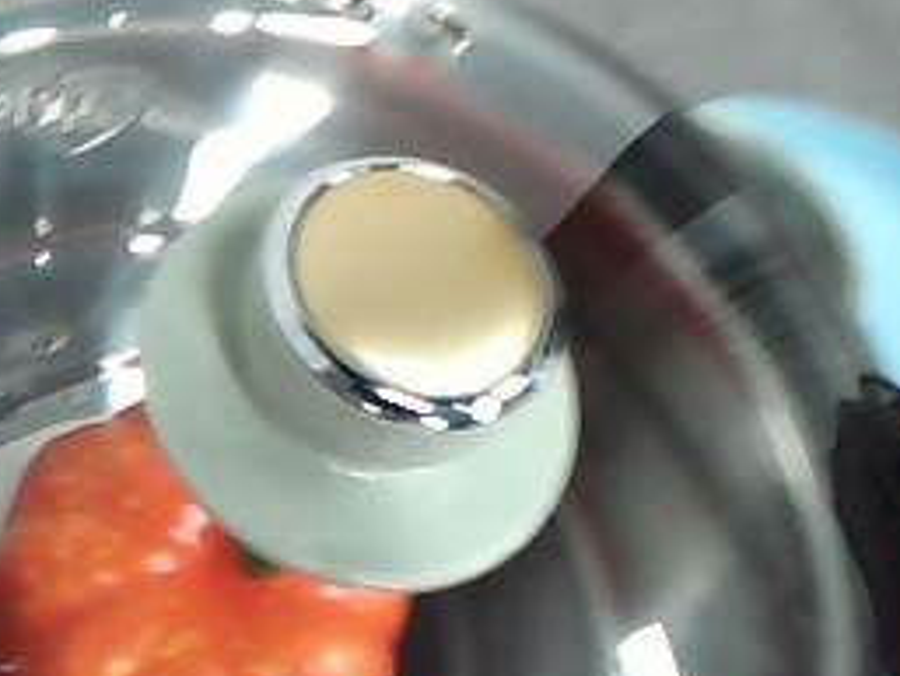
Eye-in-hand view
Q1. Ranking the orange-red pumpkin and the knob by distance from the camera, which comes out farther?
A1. The orange-red pumpkin

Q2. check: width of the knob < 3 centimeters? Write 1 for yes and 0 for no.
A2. 0

